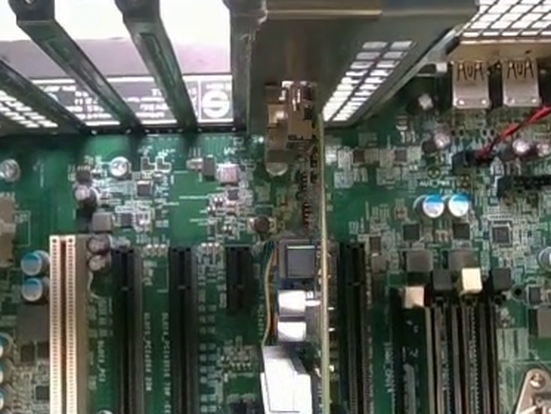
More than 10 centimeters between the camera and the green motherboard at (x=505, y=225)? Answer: Yes.
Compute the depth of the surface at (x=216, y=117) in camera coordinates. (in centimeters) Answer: 21.4 centimeters.
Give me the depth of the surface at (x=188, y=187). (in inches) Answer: 8.5 inches.
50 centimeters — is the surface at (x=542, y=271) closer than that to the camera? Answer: Yes.
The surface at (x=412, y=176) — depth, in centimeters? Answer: 22.2 centimeters.
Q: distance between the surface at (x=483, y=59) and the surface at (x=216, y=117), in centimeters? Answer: 9.7 centimeters.
